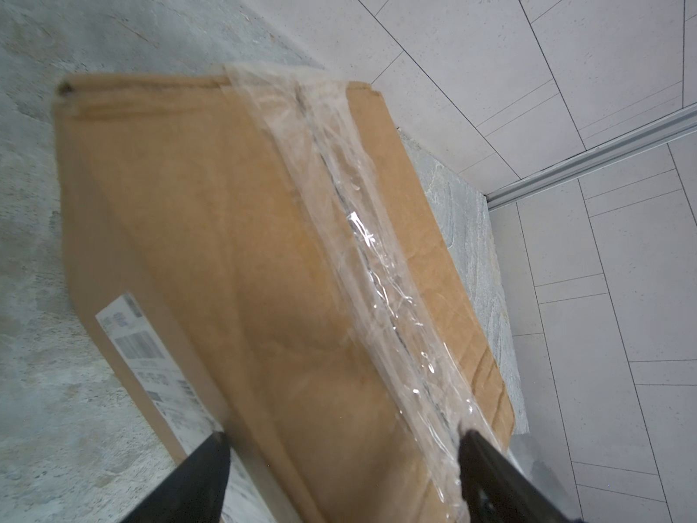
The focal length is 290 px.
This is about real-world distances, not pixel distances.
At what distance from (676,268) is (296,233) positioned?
0.73m

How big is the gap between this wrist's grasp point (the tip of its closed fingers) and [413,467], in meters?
0.05

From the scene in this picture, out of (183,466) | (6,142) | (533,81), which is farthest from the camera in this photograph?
(533,81)

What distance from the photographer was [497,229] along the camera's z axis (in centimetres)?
75.4

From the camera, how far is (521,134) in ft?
1.88

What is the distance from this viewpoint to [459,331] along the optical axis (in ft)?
0.57

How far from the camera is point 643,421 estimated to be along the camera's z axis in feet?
1.68

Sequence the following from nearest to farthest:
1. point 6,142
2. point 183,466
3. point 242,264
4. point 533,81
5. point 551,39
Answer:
point 183,466 → point 242,264 → point 6,142 → point 551,39 → point 533,81

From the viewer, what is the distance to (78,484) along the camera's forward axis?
0.15 meters

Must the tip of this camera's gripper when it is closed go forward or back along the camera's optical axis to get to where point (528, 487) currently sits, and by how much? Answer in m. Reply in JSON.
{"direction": "back", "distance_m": 0.026}

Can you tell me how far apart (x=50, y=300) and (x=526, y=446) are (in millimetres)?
721

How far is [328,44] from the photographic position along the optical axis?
393 mm

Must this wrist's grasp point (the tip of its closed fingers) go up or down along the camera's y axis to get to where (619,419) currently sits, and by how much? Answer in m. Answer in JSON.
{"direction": "down", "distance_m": 0.217}

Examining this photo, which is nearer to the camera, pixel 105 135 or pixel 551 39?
pixel 105 135

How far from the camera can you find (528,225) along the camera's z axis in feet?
2.31

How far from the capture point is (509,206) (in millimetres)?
744

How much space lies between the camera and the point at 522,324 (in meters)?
0.68

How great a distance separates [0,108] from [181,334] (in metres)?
0.20

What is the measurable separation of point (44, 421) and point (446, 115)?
58.3 centimetres

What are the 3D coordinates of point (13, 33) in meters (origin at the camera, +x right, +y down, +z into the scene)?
(-0.205, -0.131, 0.183)

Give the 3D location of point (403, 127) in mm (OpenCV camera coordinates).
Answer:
(95, -220, 531)

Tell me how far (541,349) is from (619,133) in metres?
0.43

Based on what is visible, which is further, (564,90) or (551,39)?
(564,90)

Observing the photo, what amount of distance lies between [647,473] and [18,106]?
896 millimetres

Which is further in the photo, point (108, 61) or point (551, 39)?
point (551, 39)

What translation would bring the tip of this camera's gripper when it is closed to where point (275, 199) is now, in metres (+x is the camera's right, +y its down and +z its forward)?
(-0.024, -0.076, 0.013)

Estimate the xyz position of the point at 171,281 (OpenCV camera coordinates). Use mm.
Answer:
(-51, 5, 82)
